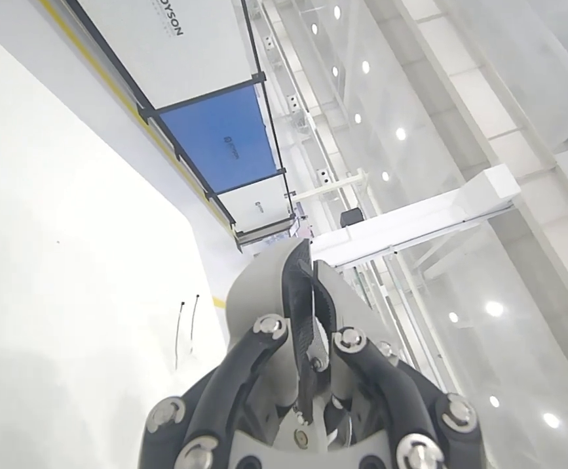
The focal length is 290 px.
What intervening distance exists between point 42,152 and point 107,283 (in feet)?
0.51

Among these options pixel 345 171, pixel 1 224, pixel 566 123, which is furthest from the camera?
pixel 345 171

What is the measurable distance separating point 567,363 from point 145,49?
4.33 meters

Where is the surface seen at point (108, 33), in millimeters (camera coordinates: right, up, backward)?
(-891, 1025, -1615)

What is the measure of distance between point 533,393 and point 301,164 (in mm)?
4350

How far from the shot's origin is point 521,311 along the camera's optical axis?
2999 mm

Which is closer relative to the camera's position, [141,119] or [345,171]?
[141,119]

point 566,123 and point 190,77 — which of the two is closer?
point 190,77

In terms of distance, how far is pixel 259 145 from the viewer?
2.41m

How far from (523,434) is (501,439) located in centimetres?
42.6

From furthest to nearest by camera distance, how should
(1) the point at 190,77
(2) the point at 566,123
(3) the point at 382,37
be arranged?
(3) the point at 382,37 > (2) the point at 566,123 > (1) the point at 190,77

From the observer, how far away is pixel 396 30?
12.843 feet

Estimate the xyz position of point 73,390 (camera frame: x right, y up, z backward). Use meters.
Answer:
(-0.186, -0.140, -0.271)

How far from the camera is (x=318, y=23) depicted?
521.4cm

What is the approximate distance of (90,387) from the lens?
0.29m

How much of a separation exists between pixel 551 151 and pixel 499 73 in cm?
99.9

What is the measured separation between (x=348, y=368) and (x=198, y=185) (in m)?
2.81

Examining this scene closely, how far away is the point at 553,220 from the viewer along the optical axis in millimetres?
2474

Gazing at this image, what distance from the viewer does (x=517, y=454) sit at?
3406 millimetres

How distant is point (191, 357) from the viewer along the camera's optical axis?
0.52 m

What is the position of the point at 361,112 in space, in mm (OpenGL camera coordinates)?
(1282, 1953, -4688)

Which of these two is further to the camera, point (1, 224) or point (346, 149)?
point (346, 149)

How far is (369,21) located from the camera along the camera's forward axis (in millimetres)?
4170
